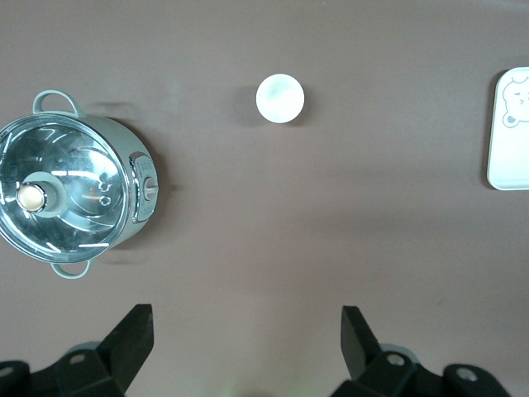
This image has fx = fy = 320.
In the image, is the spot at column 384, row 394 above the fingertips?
No.
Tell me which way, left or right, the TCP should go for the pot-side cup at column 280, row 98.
That's right.
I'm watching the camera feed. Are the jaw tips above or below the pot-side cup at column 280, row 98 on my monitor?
The jaw tips appear below the pot-side cup at column 280, row 98 in the 2D image.
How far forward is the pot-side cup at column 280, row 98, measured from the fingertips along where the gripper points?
About 0.383 m, forward only.
